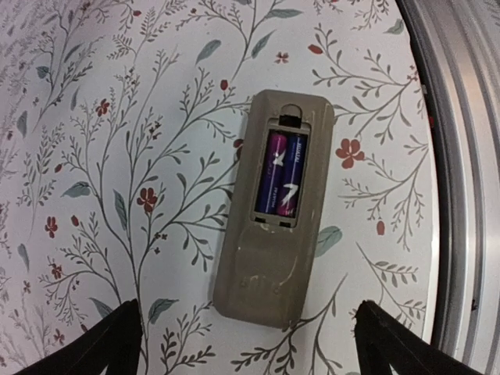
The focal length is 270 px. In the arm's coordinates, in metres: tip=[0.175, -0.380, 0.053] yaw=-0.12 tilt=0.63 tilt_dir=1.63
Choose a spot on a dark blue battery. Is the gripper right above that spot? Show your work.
Dark blue battery: pixel (298, 142)
Going straight down, the gripper lands at: (257, 297)
Offset right in the picture ≈ 0.023 m
Offset up in the picture ≈ 0.080 m
Picture right, in the arm's axes = (cos(yaw), sin(yaw)) = (cos(-0.12), sin(-0.12)) = (0.993, -0.120)
Picture up, in the arm's axes = (-sin(yaw), cos(yaw)) = (0.120, 0.993)
Move = offset right × picture right + offset up × picture up = 0.023 × (0.993, -0.120) + 0.080 × (0.120, 0.993) = (0.032, 0.077) m
New position = tip + move = (0.175, -0.380) + (0.032, 0.077) = (0.207, -0.303) m
Distance to move = √(0.032² + 0.077²) = 0.083 m
Lined up (within 0.02 m)? 0.083 ≥ 0.02, so no
